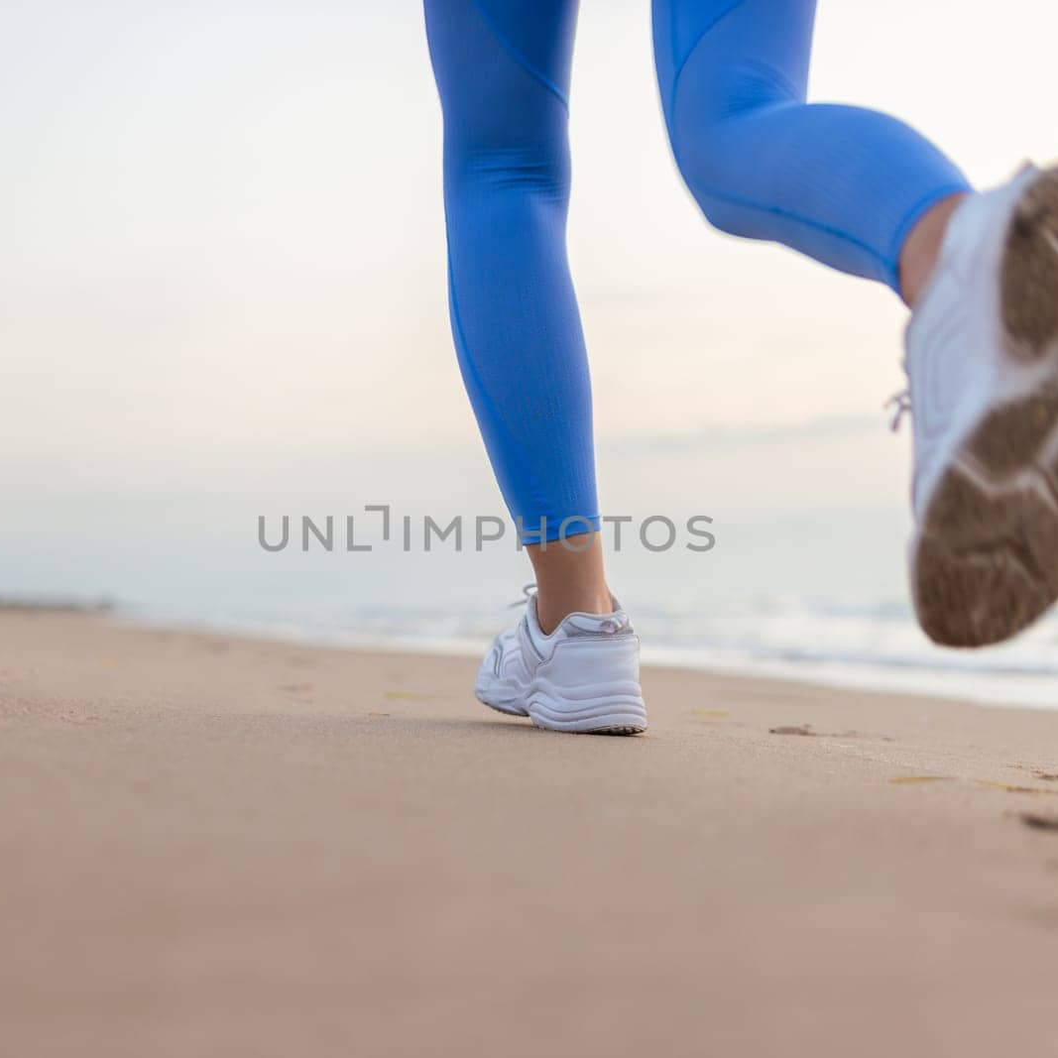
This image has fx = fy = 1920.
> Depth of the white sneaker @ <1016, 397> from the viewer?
around 1005 millimeters
